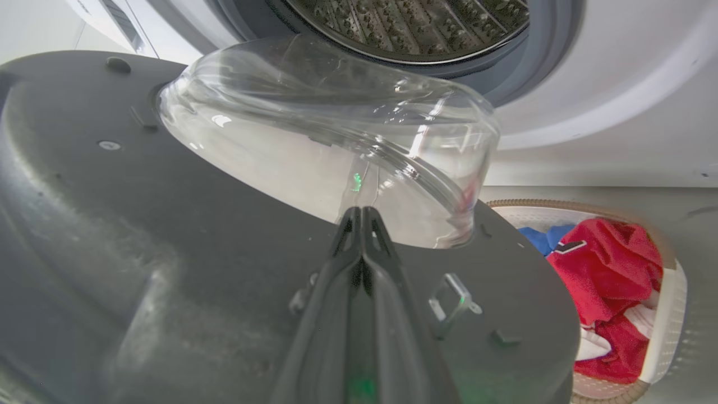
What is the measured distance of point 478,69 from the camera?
0.346 meters

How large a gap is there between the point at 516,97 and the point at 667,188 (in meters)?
0.317

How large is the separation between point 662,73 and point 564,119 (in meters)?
0.111

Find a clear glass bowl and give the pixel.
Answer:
(314, 146)

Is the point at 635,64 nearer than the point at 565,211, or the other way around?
the point at 635,64

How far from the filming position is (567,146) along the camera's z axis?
0.323 m

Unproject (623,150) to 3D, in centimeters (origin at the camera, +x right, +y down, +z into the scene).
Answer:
(29.5, -5.4, 29.5)

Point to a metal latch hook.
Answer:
(451, 300)

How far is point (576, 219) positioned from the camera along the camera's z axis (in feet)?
1.262

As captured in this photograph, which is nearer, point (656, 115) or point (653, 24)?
point (653, 24)

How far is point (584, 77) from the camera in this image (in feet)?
0.764

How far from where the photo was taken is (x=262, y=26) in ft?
1.083

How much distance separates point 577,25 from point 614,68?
0.057m

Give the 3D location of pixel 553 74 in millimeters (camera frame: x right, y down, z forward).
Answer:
(177, -112, 242)

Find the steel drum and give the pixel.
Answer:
(420, 27)

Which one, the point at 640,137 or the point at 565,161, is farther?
the point at 565,161

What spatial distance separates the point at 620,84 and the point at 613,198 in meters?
0.288

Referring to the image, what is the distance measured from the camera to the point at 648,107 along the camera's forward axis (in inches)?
8.48

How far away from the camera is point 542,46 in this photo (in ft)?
0.708

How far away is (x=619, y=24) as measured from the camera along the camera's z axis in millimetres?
174
